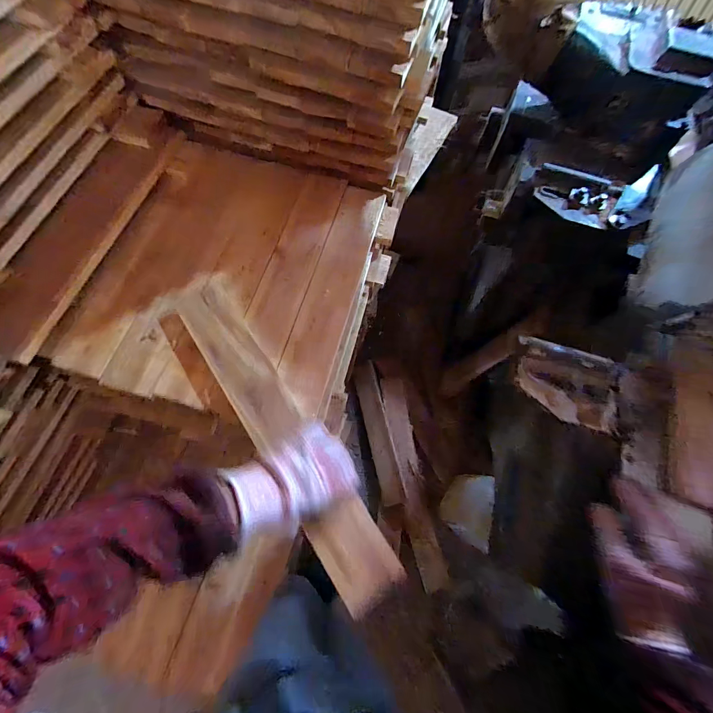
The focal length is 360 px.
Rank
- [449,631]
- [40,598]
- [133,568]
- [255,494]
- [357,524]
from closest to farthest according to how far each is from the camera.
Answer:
[40,598] → [133,568] → [255,494] → [357,524] → [449,631]

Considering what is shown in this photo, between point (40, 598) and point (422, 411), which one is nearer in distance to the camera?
point (40, 598)

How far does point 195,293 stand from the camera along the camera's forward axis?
0.592 metres

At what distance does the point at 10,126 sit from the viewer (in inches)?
19.84

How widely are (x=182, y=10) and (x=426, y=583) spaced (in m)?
1.483

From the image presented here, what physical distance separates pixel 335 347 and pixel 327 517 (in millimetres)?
254

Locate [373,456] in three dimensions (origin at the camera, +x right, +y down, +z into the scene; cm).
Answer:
(6.1, 35.3, 127.3)

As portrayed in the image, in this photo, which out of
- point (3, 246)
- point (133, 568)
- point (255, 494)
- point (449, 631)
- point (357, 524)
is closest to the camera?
point (133, 568)

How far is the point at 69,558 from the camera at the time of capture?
0.878 ft

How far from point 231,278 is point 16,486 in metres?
0.540

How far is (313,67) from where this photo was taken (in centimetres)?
54.3

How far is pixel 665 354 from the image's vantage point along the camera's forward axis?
1.911ft

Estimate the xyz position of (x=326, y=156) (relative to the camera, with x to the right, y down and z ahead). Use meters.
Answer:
(-0.055, -0.365, 0.657)

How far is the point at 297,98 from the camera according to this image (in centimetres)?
59.3

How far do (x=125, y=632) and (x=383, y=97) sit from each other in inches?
44.19

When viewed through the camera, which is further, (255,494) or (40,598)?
(255,494)

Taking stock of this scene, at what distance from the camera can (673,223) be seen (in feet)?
1.841

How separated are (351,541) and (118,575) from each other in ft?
0.837

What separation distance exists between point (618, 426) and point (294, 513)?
1.535 ft

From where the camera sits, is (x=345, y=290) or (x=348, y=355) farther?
(x=348, y=355)

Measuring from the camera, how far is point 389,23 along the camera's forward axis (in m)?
0.472

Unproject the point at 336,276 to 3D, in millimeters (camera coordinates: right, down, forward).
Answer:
(-35, -138, 626)

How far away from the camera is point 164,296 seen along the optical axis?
23.53 inches
